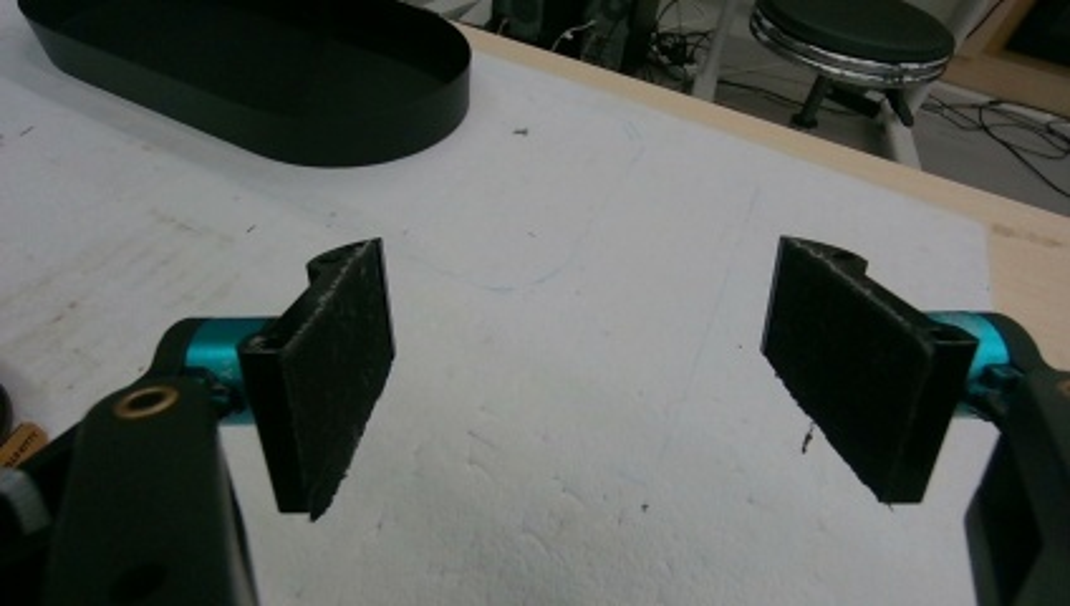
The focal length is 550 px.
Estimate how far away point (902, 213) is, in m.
0.301
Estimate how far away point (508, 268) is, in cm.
24.9
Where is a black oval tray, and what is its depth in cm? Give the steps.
Location: (324, 82)
Opposite edges: (89, 83), (468, 83)
Span in the image = 468 - 89 = 379 px
Physical span ≈ 22.5 cm
Distance from the camera = focal length × physical span / span in the image = 550 × 22.5 / 379 = 32.7 cm
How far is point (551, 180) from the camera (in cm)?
29.8
